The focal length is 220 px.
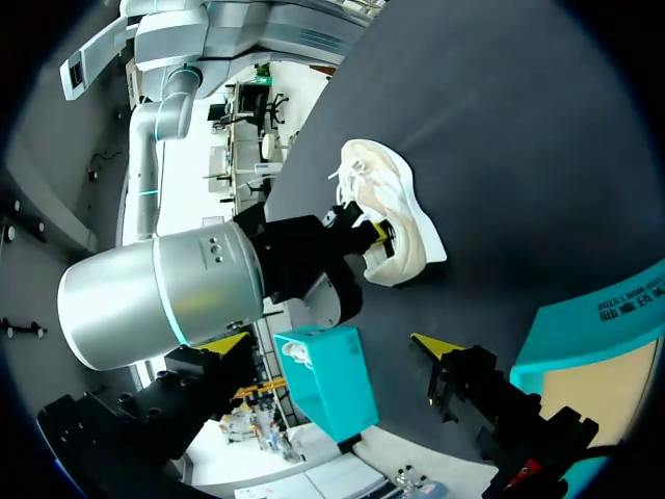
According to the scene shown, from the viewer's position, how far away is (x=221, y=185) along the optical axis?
10.911 feet

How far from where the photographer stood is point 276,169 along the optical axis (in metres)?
3.018

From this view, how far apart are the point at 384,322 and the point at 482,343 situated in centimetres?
22.0

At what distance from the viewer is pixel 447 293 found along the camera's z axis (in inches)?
11.88

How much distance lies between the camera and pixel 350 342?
1.677ft

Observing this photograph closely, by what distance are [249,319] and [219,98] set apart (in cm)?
581.2

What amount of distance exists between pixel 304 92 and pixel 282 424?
4.482 metres

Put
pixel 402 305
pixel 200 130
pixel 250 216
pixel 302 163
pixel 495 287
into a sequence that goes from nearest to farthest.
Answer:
pixel 495 287 < pixel 402 305 < pixel 302 163 < pixel 250 216 < pixel 200 130

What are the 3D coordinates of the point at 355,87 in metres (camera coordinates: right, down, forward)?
(0.058, -0.390, 0.402)

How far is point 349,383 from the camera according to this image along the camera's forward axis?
47.6 centimetres

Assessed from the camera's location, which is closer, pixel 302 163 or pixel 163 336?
pixel 163 336

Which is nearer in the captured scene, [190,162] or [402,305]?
[402,305]

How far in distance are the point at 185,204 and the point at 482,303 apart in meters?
3.881

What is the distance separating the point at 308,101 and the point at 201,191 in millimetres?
2288

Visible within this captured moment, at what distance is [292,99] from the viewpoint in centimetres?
264.0

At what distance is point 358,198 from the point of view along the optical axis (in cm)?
30.7

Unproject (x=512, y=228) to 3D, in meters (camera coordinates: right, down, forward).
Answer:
(0.224, -0.033, 0.201)

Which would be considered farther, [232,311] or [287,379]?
[287,379]

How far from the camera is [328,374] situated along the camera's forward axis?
0.460 metres

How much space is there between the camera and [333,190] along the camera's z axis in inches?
21.66

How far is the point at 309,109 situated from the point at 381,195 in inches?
101.51

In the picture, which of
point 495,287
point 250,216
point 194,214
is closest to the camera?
point 495,287

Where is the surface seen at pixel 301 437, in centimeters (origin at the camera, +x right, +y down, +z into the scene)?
(-37.7, 237.0, 211.5)
